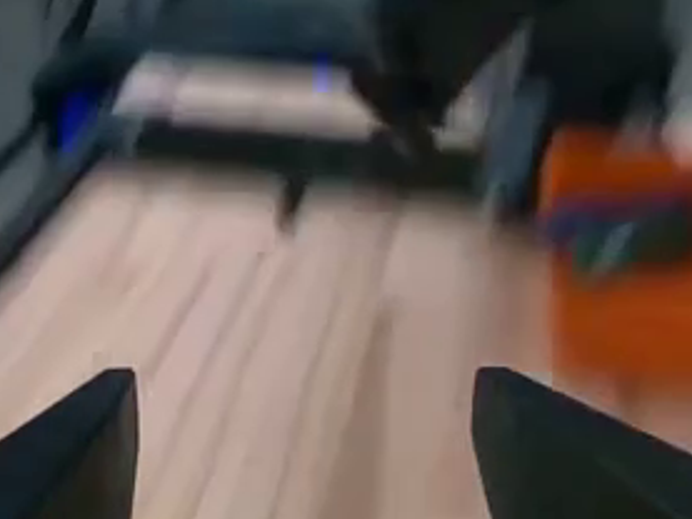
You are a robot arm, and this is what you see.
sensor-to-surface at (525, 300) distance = 52.2cm.
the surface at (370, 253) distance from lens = 55.7cm.
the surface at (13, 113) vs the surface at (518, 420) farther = The surface at (13, 113).
